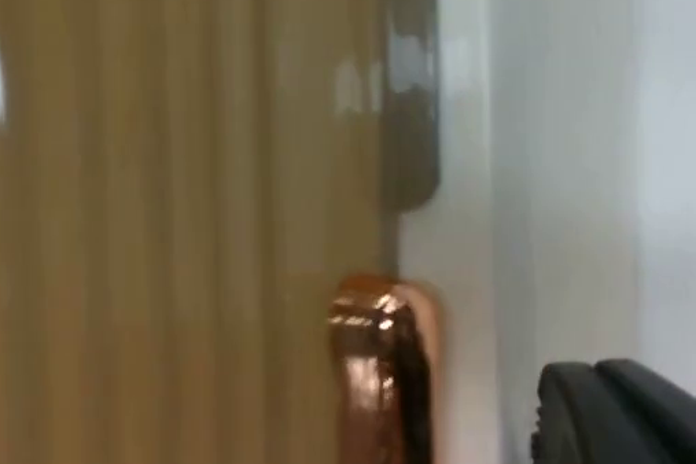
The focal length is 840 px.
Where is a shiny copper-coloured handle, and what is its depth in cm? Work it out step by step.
Position in the image: (387, 390)
Opposite edges: (339, 394), (431, 387)
Apparent size = √((431 - 339)² + (394 - 387)²) = 92 px
Real size ≈ 1.4 cm
Depth = focal length · real size / apparent size = 840 · 1.4 / 92 = 12.8 cm
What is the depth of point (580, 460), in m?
0.09
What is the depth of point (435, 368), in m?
0.13
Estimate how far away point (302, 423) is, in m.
0.12
